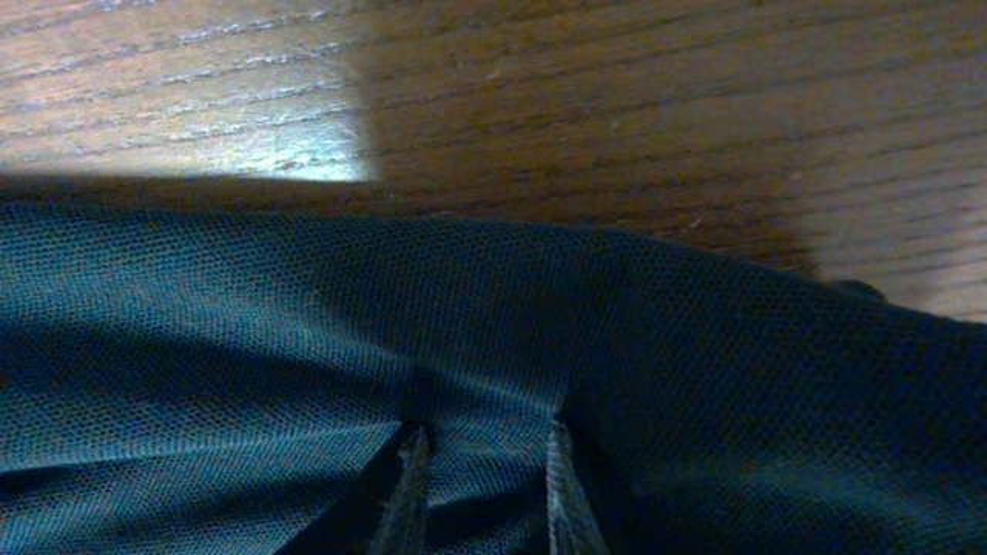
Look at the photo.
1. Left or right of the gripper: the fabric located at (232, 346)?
left
